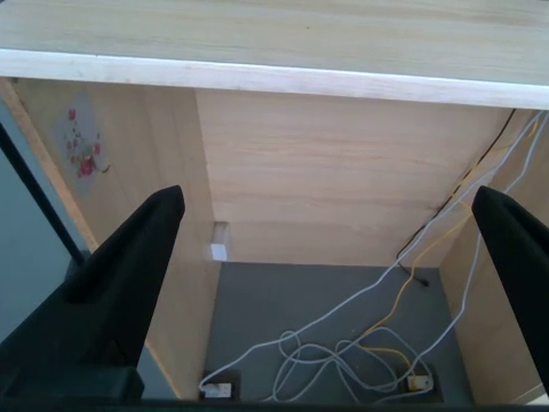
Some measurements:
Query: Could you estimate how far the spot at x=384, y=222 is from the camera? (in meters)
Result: roughly 1.108 meters
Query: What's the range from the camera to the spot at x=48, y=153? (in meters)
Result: roughly 0.328 meters
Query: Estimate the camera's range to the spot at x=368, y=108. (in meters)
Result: roughly 0.841 meters
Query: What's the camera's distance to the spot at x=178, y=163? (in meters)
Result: roughly 0.722 meters
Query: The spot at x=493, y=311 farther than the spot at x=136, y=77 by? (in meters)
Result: roughly 0.707 meters
